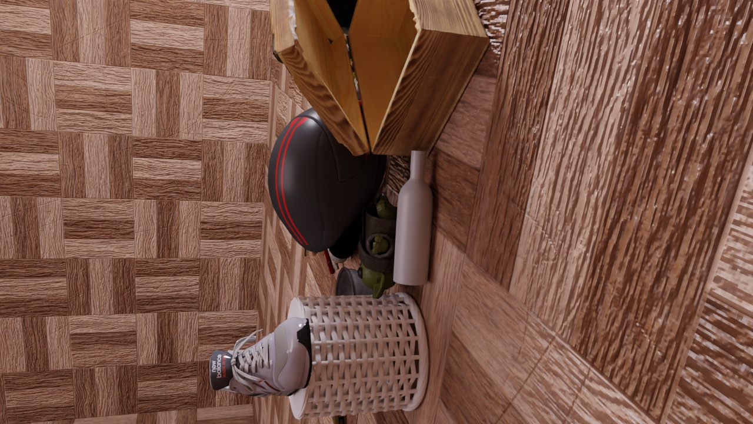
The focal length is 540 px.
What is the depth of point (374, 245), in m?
0.843
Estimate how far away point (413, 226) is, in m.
0.775
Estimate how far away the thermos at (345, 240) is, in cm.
115.3
